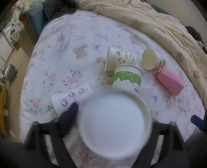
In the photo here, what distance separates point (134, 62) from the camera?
179 mm

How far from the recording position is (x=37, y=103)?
15.2 cm

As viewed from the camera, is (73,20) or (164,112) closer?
(164,112)

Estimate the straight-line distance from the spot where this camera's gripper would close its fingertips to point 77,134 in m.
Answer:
0.096

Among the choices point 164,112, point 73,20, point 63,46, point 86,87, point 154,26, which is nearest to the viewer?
point 86,87

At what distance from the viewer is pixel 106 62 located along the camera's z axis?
199mm

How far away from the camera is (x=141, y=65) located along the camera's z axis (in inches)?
9.56

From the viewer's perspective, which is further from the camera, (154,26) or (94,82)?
(154,26)

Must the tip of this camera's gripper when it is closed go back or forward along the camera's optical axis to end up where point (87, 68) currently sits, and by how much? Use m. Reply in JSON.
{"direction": "forward", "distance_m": 0.087}

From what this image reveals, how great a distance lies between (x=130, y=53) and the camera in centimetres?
18.5

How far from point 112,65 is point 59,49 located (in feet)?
0.689

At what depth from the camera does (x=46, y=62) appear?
0.675 feet

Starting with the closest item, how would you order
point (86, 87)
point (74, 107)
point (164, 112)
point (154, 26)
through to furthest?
point (74, 107)
point (86, 87)
point (164, 112)
point (154, 26)

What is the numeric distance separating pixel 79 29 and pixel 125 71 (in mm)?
314

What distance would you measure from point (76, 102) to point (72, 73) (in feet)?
0.360

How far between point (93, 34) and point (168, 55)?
1.198ft

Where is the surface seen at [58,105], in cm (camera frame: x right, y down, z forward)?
(-7.1, 3.6, 10.8)

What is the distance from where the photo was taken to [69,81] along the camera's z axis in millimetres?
193

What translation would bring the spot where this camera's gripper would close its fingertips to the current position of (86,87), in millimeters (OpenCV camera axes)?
(-32, -27, 10)

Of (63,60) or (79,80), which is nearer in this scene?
(79,80)

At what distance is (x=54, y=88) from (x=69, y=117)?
135 millimetres

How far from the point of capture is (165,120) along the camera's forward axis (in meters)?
0.162

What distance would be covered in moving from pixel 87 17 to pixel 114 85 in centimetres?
51.0

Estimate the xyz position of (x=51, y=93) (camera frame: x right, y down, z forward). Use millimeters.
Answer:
(-135, 26, 171)

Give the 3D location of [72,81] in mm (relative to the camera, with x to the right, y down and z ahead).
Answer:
(-82, -4, 195)

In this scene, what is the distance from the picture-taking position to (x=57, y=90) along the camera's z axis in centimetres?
17.6

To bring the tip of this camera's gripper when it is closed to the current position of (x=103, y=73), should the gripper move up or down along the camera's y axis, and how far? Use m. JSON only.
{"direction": "up", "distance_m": 0.060}
